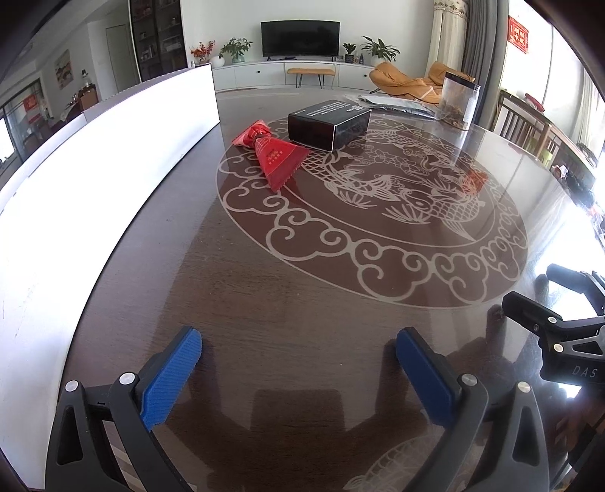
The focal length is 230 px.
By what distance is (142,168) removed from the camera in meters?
0.17

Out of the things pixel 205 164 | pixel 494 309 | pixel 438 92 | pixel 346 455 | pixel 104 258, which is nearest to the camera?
pixel 346 455

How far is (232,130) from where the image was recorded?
0.28 meters

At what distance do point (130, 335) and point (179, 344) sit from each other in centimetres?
5.6

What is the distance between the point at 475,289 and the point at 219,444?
186mm

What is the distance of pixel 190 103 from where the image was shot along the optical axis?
0.701 ft

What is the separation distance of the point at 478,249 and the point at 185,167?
11.70 inches

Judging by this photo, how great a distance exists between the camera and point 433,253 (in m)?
0.15

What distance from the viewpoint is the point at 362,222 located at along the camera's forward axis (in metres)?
0.17

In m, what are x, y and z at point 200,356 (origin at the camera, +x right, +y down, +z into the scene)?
(-0.051, 0.050, 0.110)

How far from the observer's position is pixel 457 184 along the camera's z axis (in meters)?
0.21

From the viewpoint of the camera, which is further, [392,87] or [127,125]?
[392,87]

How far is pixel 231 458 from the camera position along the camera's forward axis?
7.9 centimetres

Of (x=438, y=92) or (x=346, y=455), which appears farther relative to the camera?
(x=438, y=92)

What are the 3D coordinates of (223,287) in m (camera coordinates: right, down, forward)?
(-0.044, 0.015, 0.135)

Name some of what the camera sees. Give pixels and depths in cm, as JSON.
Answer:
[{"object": "red packet", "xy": [278, 157], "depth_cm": 18.3}, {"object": "black box", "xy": [328, 123], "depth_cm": 20.0}]

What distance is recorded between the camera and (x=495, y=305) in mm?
121

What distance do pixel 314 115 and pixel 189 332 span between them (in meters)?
0.23
